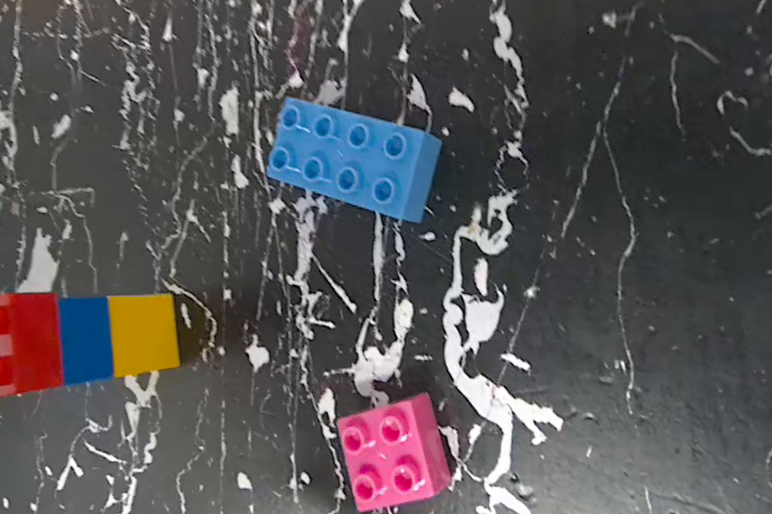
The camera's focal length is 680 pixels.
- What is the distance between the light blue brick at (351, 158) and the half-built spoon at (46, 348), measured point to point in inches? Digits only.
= 4.9
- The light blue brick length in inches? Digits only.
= 2.6
